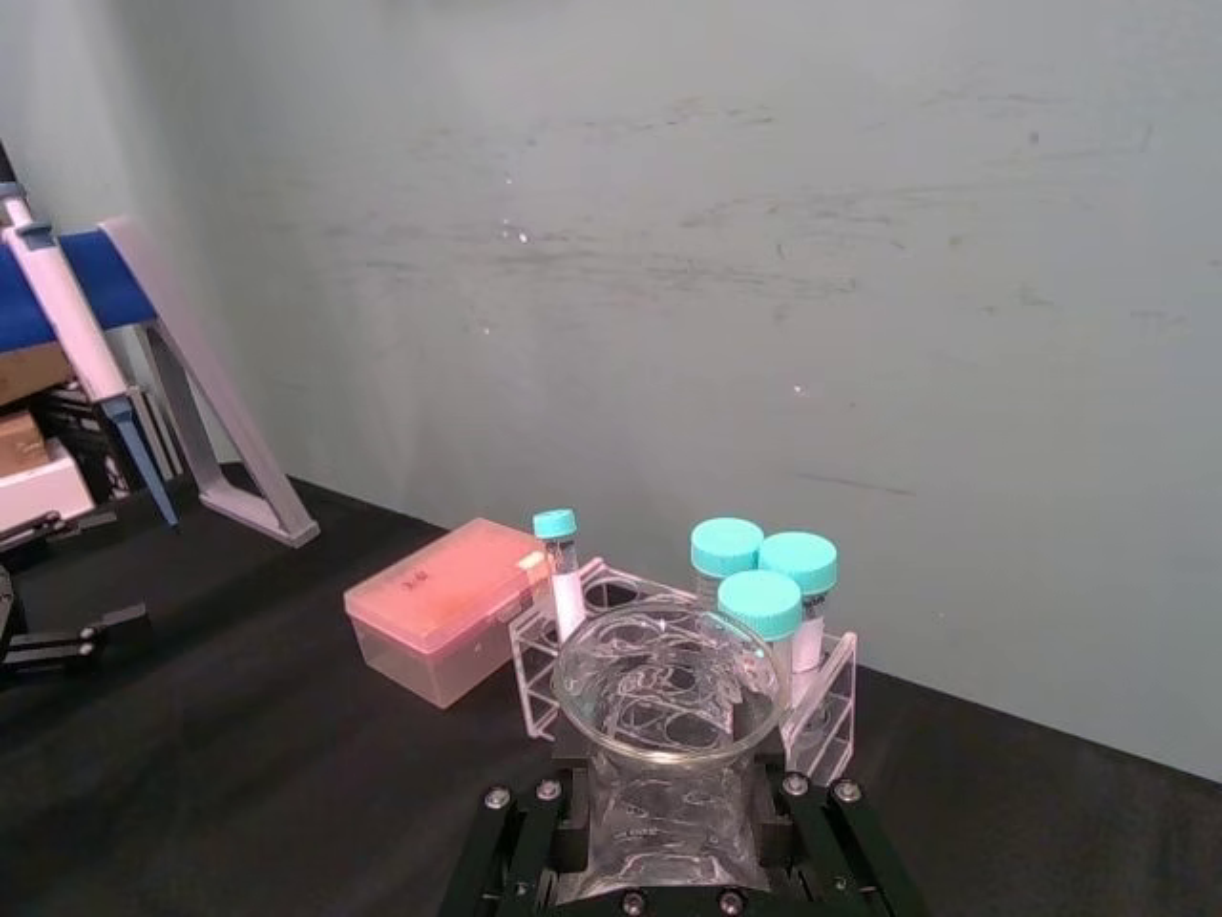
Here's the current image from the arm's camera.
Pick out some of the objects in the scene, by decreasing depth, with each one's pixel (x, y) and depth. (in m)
pipette stand: [119, 272], 0.557 m
pink plastic box: [434, 621], 0.432 m
tube with teal cap: [556, 528], 0.383 m
tube with teal cap: [720, 547], 0.343 m
tube with teal cap: [810, 560], 0.325 m
tube with teal cap: [768, 602], 0.302 m

